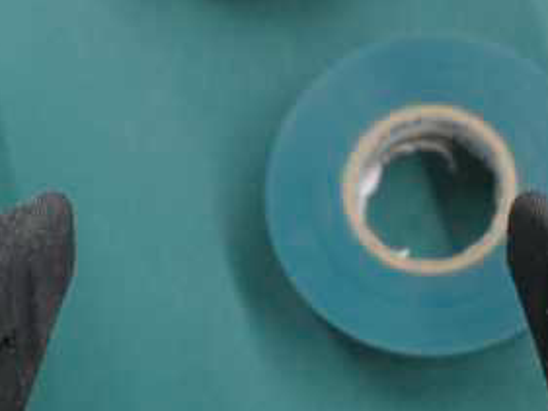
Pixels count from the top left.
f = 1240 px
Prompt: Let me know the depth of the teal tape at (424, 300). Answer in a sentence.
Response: From the look of it, the teal tape at (424, 300) is 26.0 centimetres from the camera.

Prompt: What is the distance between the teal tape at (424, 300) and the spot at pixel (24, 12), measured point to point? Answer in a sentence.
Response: The segment joining the teal tape at (424, 300) and the spot at pixel (24, 12) has a length of 12.4 centimetres.

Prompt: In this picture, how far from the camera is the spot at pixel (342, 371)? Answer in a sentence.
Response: From the lens, the spot at pixel (342, 371) is about 27.7 centimetres away.

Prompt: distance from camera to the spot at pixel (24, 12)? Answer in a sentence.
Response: Looking through the camera, the spot at pixel (24, 12) is about 30.6 centimetres away.

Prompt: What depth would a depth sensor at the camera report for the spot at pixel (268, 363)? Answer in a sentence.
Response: The picture puts the spot at pixel (268, 363) at a depth of 28.0 centimetres.

